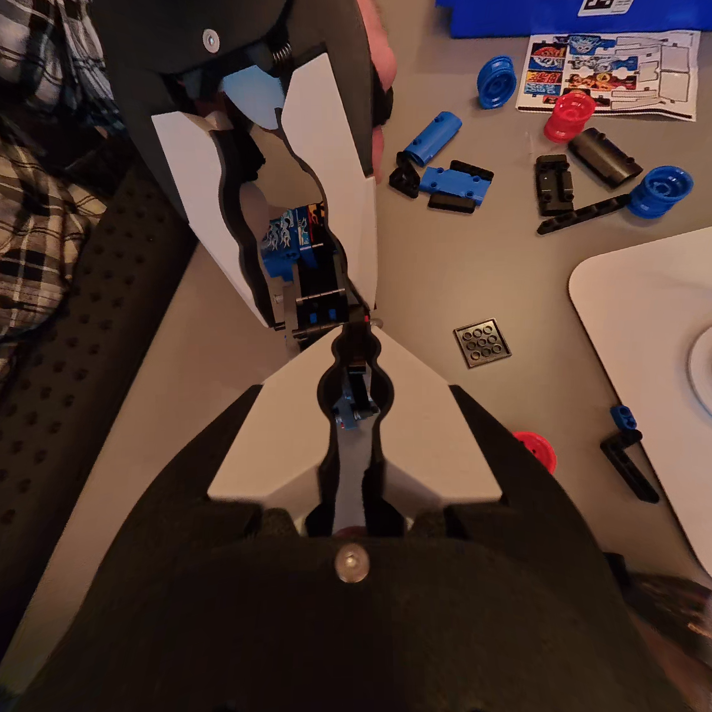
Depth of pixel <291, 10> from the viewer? around 9.9 cm
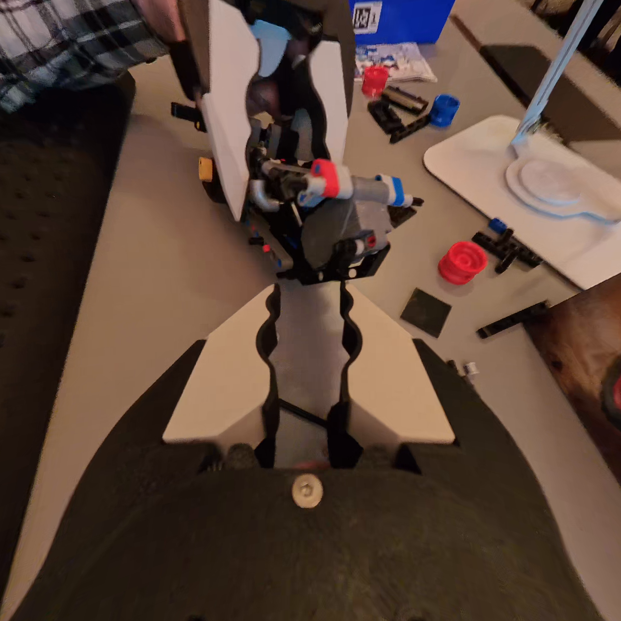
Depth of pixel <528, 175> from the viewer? around 27.2 cm
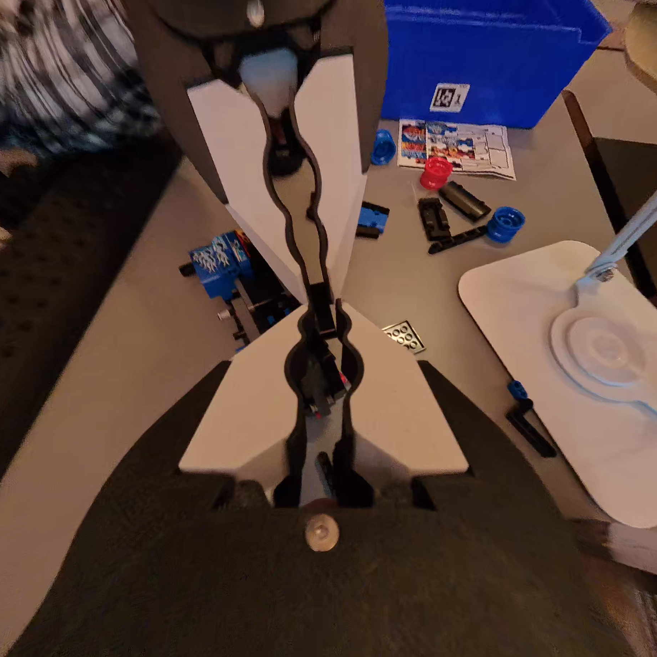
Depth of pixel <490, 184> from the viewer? around 35.2 cm
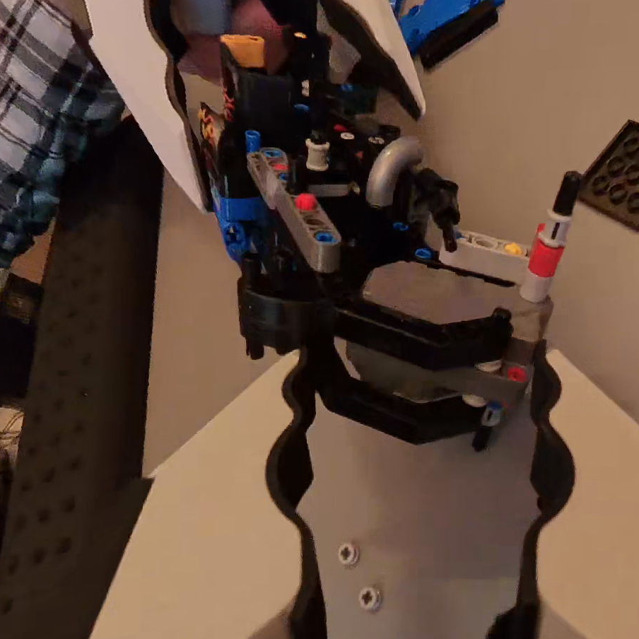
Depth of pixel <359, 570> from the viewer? around 19.9 cm
